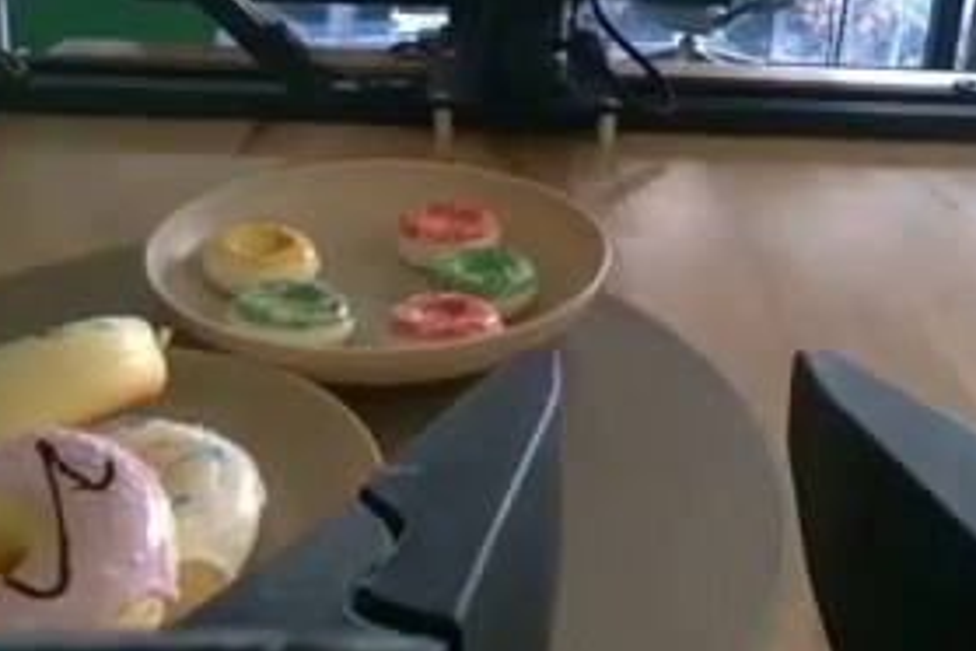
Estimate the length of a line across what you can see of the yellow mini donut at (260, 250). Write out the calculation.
True size ~ 4.7 cm
Edges: (201, 264), (311, 247)
Size in pixels = sqrt((311 - 201)**2 + (264 - 247)**2) = 111 px
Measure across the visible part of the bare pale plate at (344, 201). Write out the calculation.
True size ~ 18.8 cm
Edges: (148, 273), (603, 273)
Size in pixels = 603 - 148 = 455 px
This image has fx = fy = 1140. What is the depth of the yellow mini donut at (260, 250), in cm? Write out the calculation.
Distance = focal length * true size / size in pixels = 1140 * 4.7 / 111 = 48.3 cm
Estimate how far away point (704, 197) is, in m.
0.649
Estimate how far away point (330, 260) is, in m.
0.522
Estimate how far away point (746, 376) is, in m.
0.465
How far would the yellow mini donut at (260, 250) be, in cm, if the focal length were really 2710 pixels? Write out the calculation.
Distance = focal length * true size / size in pixels = 2710 * 4.7 / 111 = 114.7 cm
